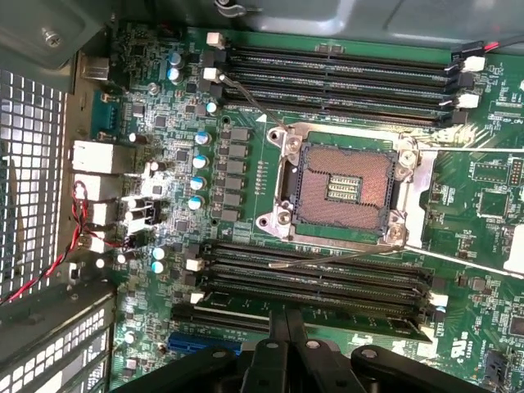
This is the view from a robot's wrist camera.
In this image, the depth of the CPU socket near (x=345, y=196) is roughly 20.2 centimetres.
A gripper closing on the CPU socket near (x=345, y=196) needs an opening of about 8.5 centimetres.
